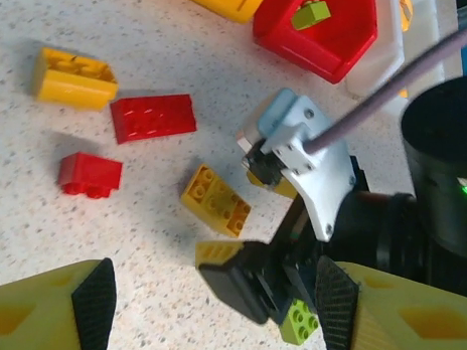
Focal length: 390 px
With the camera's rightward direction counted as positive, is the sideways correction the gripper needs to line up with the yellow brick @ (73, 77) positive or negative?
negative

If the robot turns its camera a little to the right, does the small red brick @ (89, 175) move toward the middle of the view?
no

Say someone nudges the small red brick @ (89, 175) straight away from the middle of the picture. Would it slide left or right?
left

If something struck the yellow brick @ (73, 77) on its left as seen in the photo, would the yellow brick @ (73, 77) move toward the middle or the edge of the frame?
the middle

